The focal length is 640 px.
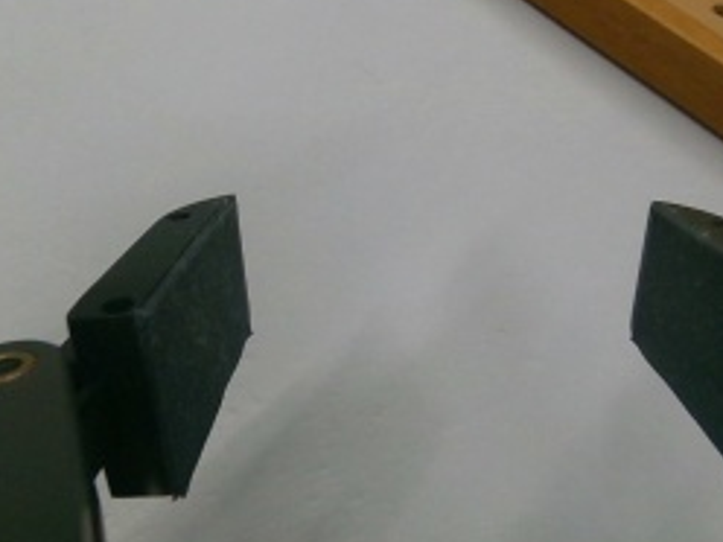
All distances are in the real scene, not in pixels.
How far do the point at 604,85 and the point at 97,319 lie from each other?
0.168m

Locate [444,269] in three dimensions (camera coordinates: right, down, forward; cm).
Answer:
(2.0, 0.0, 15.0)

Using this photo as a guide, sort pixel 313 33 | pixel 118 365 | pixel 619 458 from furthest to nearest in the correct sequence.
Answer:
pixel 313 33 > pixel 619 458 > pixel 118 365

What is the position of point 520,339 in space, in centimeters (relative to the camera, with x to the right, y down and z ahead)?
(3.6, 1.5, 14.1)

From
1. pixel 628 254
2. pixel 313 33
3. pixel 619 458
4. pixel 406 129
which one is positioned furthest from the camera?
pixel 313 33

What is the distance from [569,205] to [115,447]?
0.412ft

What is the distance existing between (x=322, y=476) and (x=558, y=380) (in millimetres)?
54

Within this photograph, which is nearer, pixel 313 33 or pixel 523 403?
pixel 523 403

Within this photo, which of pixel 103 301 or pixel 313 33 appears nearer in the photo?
pixel 103 301

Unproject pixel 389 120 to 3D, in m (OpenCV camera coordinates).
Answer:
(0.008, -0.042, 0.176)

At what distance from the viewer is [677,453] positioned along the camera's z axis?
5.01 inches

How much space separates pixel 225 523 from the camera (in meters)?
0.119

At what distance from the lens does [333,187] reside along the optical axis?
0.533ft

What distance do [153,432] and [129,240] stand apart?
86 millimetres

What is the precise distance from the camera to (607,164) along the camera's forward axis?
0.559ft

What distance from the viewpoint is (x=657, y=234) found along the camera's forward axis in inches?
3.79

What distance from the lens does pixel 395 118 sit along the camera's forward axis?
17.7cm

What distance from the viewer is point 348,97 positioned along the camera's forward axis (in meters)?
0.181

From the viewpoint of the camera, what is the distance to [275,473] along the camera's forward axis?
4.87 inches

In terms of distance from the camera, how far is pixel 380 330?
0.141m

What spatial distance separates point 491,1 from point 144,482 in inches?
7.41

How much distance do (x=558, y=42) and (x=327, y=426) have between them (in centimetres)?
14.4

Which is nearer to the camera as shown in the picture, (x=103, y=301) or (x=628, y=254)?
(x=103, y=301)
